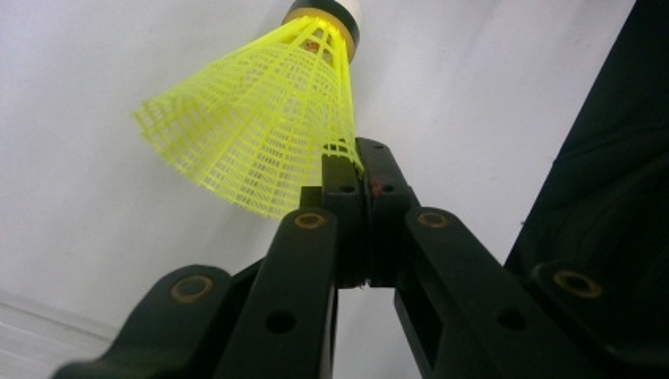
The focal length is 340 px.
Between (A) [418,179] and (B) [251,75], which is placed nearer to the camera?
(B) [251,75]

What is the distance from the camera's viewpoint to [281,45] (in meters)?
0.099

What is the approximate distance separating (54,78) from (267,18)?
0.090 meters

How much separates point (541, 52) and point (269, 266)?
0.604 ft

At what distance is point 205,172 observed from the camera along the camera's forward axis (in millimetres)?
118

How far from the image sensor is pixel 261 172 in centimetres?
11.7

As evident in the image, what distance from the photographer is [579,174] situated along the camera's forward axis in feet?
0.789

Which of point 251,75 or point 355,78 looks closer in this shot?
point 251,75

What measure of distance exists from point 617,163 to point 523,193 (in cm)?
11.9

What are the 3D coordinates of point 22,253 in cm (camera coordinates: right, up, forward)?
(-12.9, -2.6, 14.0)

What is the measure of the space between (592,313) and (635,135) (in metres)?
0.261

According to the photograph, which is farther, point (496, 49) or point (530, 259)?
point (530, 259)

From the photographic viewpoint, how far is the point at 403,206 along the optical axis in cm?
8.6

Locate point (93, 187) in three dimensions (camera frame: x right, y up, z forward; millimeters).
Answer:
(-101, 1, 143)

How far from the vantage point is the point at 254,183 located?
0.122 m

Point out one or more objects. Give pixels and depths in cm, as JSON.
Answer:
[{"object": "shuttlecock", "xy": [269, 119], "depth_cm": 10.8}]

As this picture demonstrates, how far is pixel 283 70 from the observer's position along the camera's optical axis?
9.9 centimetres

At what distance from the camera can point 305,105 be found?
0.102m
